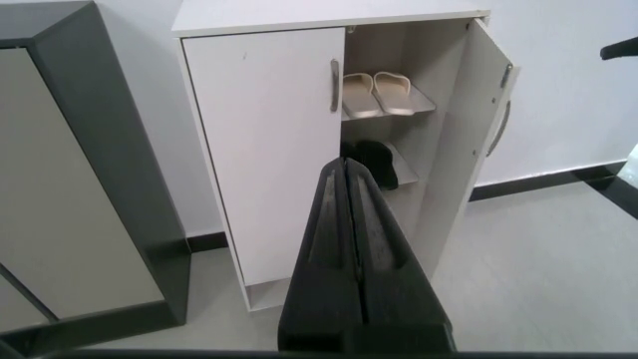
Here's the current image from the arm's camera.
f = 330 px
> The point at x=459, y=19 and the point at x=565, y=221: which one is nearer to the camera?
The point at x=459, y=19
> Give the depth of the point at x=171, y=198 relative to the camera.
92.9 cm
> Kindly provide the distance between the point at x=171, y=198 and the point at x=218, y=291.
30.0 cm
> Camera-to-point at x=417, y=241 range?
88.8 cm
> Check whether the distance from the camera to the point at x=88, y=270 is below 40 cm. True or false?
False
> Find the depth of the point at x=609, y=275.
103.2 cm
